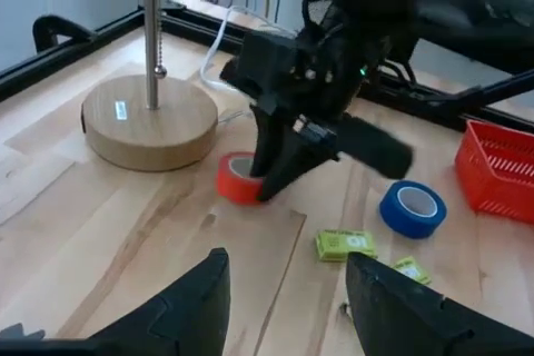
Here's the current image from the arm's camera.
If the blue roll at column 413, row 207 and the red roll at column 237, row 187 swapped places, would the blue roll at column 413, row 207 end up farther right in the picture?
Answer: no
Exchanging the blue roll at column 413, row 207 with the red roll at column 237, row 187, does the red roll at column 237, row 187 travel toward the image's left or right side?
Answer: right
